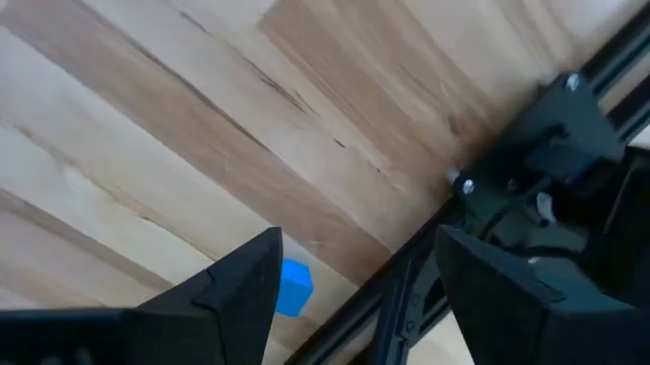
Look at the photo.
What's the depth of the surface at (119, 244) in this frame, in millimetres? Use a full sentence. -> The surface at (119, 244) lies at roughly 238 millimetres from the camera.
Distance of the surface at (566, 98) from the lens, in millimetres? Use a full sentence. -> From the lens, the surface at (566, 98) is about 245 millimetres away.
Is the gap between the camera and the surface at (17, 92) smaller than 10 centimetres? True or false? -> false
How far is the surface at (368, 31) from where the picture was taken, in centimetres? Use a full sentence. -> The depth of the surface at (368, 31) is 22.7 centimetres.
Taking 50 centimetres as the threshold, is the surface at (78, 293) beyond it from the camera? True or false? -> false
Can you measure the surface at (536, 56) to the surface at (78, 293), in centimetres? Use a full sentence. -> The real-world distance between the surface at (536, 56) and the surface at (78, 293) is approximately 39.8 centimetres.
